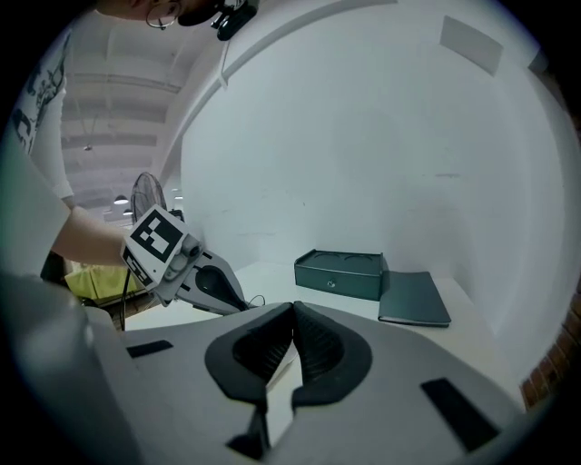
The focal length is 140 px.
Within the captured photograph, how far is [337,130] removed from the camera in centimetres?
41.8

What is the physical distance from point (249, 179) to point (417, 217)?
0.75 m

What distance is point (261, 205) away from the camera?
67.5 centimetres

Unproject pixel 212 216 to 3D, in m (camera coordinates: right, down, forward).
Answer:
(-0.610, -0.124, 0.983)

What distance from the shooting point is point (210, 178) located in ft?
3.07

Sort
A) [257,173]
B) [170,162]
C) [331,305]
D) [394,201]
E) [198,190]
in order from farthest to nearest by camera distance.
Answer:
[170,162], [198,190], [257,173], [394,201], [331,305]

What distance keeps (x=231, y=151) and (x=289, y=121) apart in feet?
1.45

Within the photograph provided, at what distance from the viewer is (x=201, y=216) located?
110.9cm

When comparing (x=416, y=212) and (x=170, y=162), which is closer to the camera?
(x=416, y=212)

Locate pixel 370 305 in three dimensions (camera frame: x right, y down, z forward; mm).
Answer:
(198, 182, 290)

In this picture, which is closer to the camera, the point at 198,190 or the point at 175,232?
the point at 175,232

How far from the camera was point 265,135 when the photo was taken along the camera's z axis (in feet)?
1.94

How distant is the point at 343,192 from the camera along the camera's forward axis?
45.4cm

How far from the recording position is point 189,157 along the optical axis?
1174 millimetres

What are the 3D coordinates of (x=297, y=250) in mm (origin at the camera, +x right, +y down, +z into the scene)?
(27, 78, 602)

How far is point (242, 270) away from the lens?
638 mm

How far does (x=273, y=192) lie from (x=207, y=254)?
0.47m

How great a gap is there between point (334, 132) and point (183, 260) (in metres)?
0.57

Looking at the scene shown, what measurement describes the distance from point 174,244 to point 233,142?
2.753 feet

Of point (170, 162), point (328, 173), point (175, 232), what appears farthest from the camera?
point (170, 162)

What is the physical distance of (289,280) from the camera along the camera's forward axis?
494mm

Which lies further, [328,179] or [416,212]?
[328,179]

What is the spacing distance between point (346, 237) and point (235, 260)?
2.423 feet
